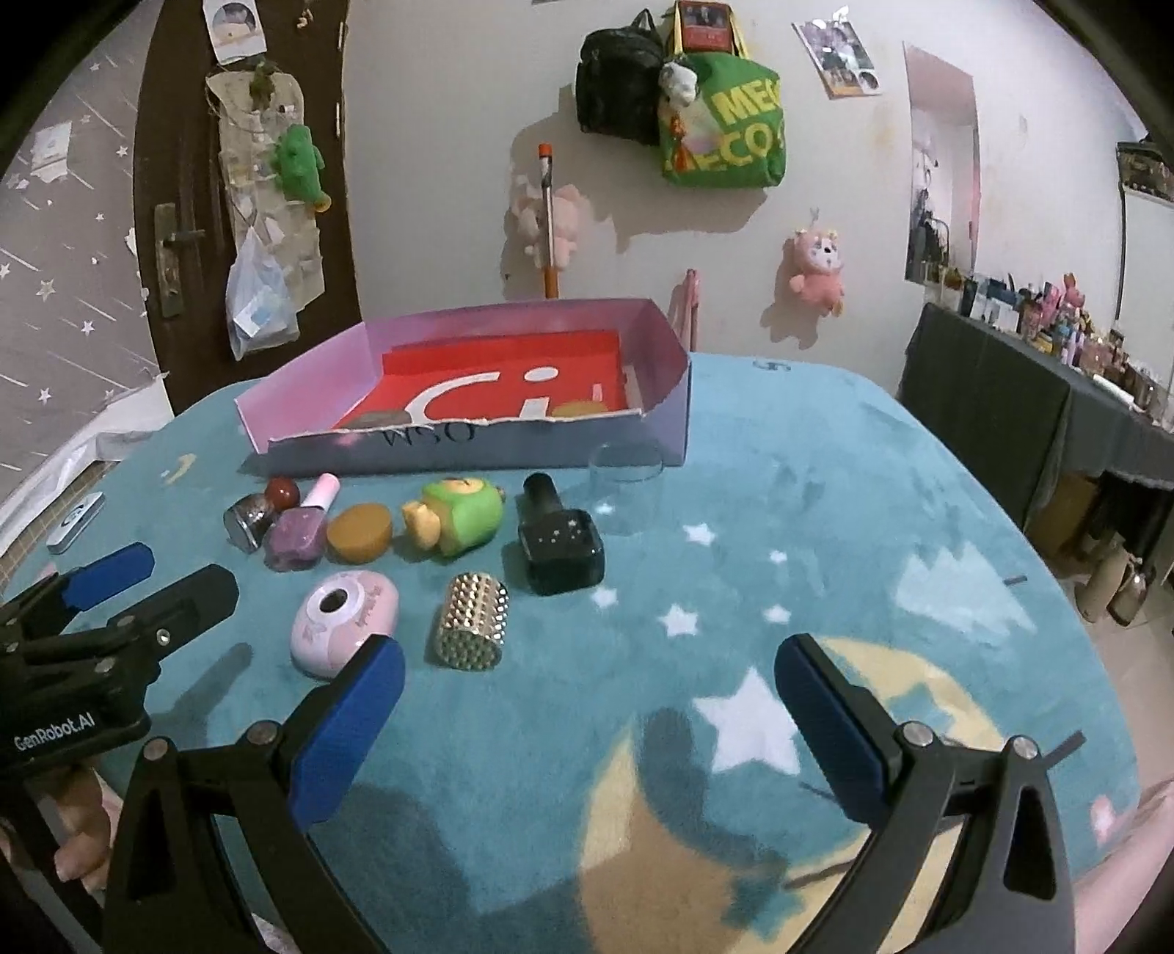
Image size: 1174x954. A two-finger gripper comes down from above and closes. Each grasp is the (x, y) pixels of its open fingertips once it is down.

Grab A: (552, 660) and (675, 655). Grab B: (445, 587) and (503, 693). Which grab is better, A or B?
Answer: B

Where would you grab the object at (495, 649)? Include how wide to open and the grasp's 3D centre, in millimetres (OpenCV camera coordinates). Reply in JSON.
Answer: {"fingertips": [[426, 628], [535, 630]], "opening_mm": 45, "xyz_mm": [-43, 47, 169]}

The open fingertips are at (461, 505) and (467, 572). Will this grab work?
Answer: Yes

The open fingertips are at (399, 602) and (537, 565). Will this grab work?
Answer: No

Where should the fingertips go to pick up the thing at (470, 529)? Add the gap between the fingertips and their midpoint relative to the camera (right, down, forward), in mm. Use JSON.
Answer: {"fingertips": [[397, 542], [517, 514]], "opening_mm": 63, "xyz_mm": [-66, 9, 219]}

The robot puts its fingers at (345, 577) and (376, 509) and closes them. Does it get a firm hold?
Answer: Yes

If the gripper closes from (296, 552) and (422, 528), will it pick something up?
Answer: No

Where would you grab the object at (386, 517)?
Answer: [[367, 590], [369, 500]]

